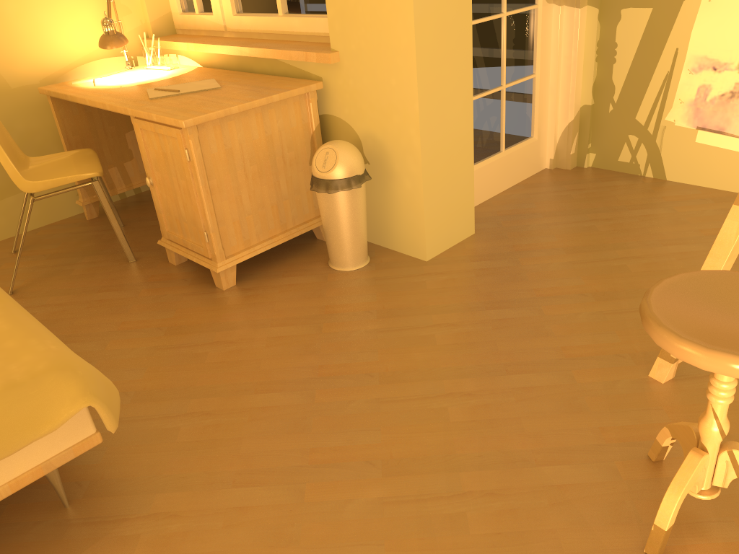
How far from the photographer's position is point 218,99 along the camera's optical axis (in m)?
2.56

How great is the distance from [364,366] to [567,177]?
1905 millimetres

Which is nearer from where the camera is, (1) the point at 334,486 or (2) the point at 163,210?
(1) the point at 334,486

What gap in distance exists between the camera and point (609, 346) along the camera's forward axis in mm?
2081

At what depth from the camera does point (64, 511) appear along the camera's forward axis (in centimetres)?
167

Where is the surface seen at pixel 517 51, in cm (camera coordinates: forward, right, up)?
(312, 72, 110)

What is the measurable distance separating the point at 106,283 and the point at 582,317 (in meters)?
1.99

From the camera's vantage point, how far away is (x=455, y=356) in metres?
2.11

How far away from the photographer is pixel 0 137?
2881mm

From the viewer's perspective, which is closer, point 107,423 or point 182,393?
point 107,423

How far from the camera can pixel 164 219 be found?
2788 mm

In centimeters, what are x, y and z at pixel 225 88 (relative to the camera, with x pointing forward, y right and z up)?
(275, -62, 81)

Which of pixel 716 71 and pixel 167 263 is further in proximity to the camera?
pixel 167 263

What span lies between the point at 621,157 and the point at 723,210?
2.16ft

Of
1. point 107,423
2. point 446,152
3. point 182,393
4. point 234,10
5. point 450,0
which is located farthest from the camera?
point 234,10

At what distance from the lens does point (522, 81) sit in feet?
10.5

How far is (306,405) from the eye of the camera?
77.1 inches

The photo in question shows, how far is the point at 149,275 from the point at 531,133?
2.08m

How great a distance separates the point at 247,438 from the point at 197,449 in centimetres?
14

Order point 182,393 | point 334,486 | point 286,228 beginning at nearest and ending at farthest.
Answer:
point 334,486, point 182,393, point 286,228

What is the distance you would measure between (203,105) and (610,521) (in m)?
1.99

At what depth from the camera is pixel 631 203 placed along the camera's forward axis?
10.1 ft

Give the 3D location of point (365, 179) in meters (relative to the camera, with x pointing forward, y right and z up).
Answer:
(2.58, -0.02, 0.39)
